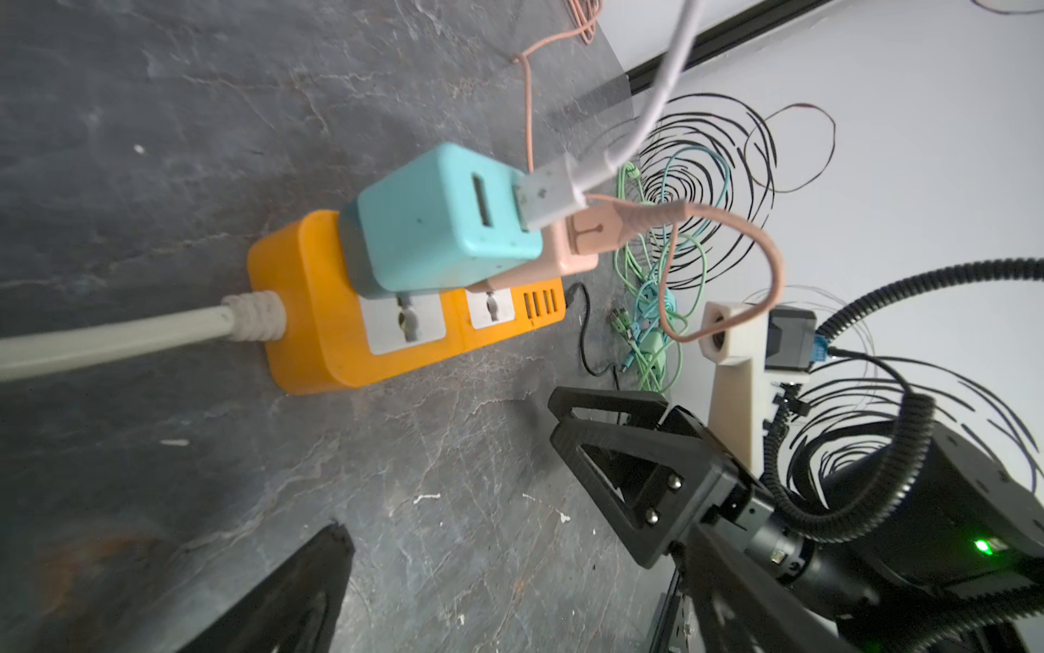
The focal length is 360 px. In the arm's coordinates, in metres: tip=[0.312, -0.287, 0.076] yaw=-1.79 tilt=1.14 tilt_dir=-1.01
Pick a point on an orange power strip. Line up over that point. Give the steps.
Orange power strip: pixel (321, 359)
Where the gripper would land: (350, 511)
Offset right in the image ≈ -0.032 m
Offset up in the image ≈ 0.044 m
Image right, in the arm's axes = (cos(yaw), sin(yaw)) = (cos(-1.79), sin(-1.79)) = (-0.217, -0.976)
Image up, in the arm's axes = (-sin(yaw), cos(yaw)) = (0.976, -0.217)
Move = offset right × image right + offset up × image up = -0.032 × (-0.217, -0.976) + 0.044 × (0.976, -0.217) = (0.050, 0.022) m
Goal = tip + move = (0.312, -0.287) + (0.050, 0.022) = (0.362, -0.265) m
Length of the move = √(0.050² + 0.022²) = 0.055 m
Lined up already (within 0.02 m)? 0.055 ≥ 0.02, so no
